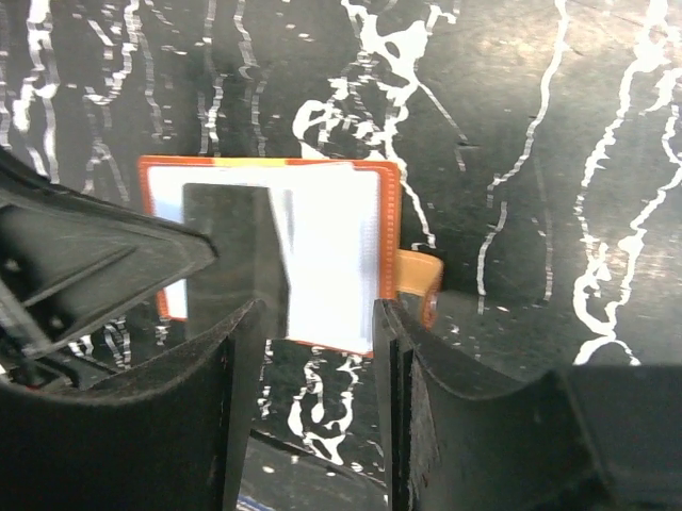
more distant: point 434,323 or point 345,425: point 345,425
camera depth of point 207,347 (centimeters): 9.5
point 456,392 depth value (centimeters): 6.2
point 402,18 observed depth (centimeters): 17.2
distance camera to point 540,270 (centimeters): 18.2
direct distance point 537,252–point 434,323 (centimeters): 6.0
